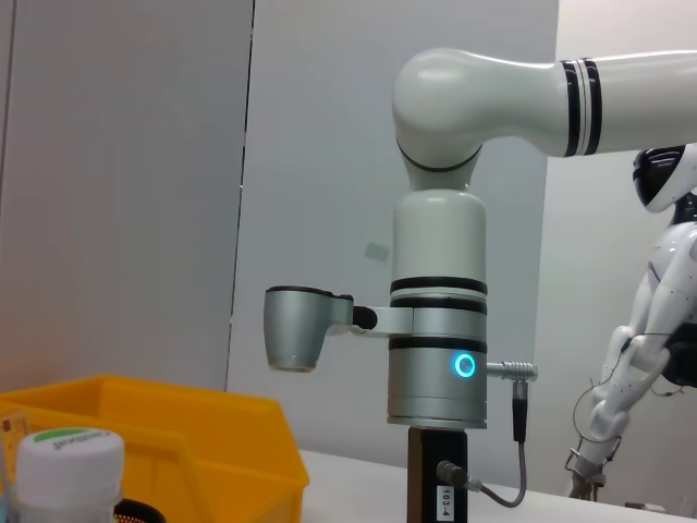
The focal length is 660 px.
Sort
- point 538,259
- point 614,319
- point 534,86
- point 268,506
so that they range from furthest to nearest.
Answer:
point 614,319 > point 538,259 > point 268,506 > point 534,86

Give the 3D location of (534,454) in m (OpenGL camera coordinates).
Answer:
(0.718, -0.711, -2.492)

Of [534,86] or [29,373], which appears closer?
[534,86]

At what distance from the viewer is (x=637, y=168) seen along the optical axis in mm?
1980

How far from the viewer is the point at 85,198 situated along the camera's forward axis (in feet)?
2.05

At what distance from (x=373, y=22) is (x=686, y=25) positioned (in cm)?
195.8

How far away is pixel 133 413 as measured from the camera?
0.61 m

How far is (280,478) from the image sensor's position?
0.56 metres

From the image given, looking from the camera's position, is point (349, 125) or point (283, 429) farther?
point (349, 125)

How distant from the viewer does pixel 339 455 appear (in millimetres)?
871

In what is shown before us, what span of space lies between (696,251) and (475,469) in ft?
3.97

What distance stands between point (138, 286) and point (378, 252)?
308 mm

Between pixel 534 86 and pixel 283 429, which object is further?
pixel 283 429

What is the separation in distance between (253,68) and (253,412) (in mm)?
523

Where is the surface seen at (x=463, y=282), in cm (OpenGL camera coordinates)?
(8.1, -1.2, -44.0)

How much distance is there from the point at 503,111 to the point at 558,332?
2240mm

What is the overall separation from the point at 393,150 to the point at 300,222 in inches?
6.18

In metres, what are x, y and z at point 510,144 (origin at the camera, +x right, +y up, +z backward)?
(0.209, 0.149, -0.827)

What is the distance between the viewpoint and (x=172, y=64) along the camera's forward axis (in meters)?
0.74

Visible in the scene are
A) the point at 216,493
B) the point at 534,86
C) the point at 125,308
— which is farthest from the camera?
the point at 125,308

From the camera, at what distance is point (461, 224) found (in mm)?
446

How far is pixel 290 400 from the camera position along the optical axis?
89.5cm

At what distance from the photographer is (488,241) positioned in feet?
2.73
